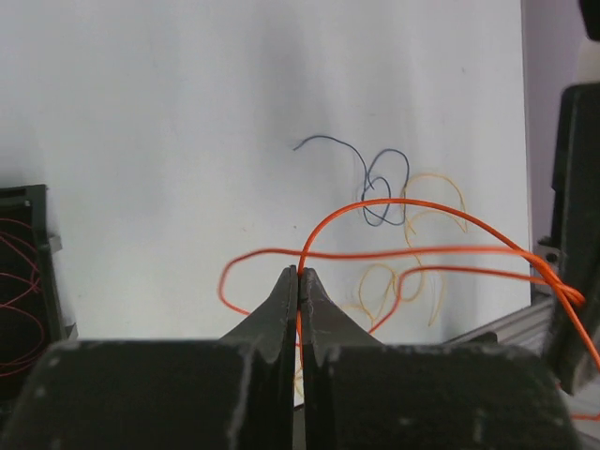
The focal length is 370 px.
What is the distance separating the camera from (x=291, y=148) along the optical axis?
1.562 feet

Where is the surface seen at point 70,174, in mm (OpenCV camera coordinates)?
(-233, -53, 365)

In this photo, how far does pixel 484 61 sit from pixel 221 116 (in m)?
0.49

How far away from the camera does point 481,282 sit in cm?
67.8

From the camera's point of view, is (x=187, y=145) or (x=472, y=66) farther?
(x=472, y=66)

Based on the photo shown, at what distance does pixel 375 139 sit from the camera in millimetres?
540

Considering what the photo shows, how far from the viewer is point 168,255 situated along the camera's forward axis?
0.41 metres

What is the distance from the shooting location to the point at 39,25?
345mm

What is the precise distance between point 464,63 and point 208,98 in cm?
45.0

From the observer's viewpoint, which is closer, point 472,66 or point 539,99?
point 472,66

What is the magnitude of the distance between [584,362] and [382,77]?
490 millimetres

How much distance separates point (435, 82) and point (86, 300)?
1.898ft

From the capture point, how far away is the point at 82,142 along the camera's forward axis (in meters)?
0.37

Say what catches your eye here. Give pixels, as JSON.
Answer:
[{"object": "red cable", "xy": [402, 201]}]

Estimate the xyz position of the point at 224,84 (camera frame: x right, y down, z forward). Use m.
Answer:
(-0.093, -0.169, 0.430)

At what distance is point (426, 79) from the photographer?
0.58 meters

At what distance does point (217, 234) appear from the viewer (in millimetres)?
439

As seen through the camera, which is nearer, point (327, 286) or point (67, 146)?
point (67, 146)
